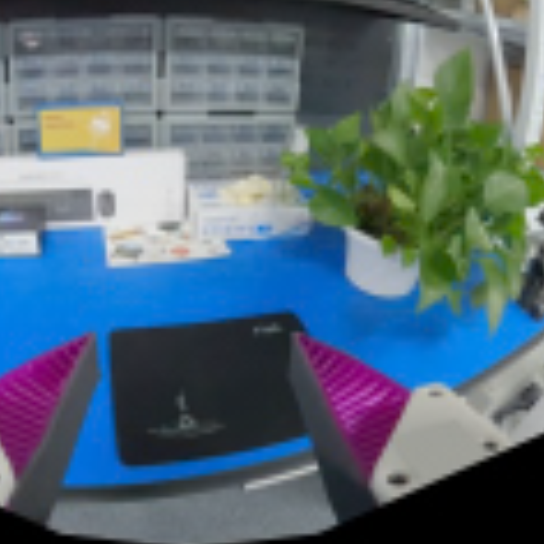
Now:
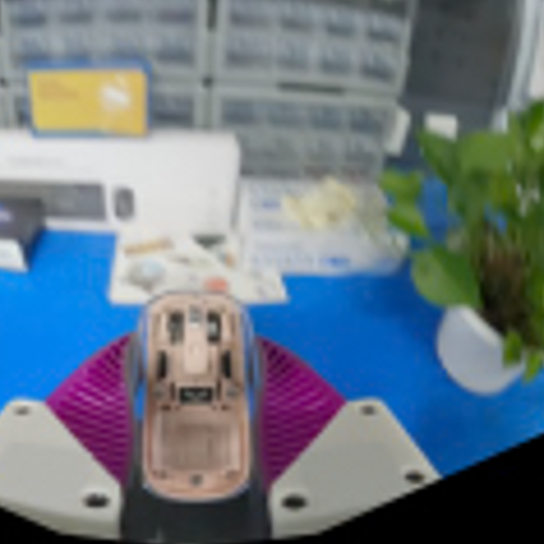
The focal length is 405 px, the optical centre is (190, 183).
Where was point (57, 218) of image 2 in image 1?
[56, 221]
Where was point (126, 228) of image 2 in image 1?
[108, 222]
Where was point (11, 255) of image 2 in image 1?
[29, 244]
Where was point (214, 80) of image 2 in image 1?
[164, 112]
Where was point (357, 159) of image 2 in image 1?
[269, 162]
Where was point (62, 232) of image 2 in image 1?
[60, 231]
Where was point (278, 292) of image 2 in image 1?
[224, 250]
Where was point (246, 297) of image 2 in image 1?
[202, 255]
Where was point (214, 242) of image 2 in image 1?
[173, 227]
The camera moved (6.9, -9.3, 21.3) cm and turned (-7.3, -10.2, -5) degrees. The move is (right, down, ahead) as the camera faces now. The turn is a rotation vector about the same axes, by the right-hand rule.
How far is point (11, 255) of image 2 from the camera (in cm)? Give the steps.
In image 1: (29, 244)
Lens distortion: too large to triangulate
Depth: about 47.4 cm
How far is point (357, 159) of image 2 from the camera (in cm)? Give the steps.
In image 1: (269, 162)
Lens distortion: too large to triangulate
Depth: about 59.4 cm
